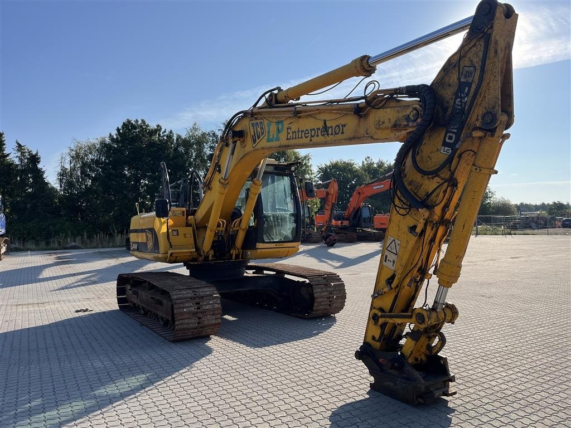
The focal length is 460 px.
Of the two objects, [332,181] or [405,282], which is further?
[332,181]

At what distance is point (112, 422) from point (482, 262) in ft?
47.6

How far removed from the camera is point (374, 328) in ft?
14.6

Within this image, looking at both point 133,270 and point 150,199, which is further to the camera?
point 150,199

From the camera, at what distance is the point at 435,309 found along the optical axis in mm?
4078

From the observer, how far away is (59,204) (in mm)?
31547

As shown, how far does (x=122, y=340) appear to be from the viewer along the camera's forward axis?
654cm

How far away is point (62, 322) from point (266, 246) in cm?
366

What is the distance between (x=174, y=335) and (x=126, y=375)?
1.26 meters

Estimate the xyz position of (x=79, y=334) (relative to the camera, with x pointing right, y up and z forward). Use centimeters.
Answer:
(-310, -181, 695)

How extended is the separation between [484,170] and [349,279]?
864 cm

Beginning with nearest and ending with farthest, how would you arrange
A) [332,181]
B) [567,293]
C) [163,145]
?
[567,293]
[332,181]
[163,145]

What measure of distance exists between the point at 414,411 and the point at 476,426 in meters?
0.51

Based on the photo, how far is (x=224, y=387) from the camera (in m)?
4.66

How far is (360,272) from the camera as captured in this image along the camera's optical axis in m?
13.7

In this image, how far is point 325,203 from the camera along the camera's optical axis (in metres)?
25.4

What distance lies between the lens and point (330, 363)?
539 cm

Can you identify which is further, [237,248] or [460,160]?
[237,248]

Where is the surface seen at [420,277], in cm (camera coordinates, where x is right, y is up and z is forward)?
(125, -59, 428)

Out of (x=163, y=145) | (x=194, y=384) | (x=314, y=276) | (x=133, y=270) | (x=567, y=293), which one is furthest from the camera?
(x=163, y=145)

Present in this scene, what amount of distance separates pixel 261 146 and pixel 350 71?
1.79 meters

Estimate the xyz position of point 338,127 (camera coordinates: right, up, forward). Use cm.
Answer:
(59, 97, 516)

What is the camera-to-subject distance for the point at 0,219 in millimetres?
18141
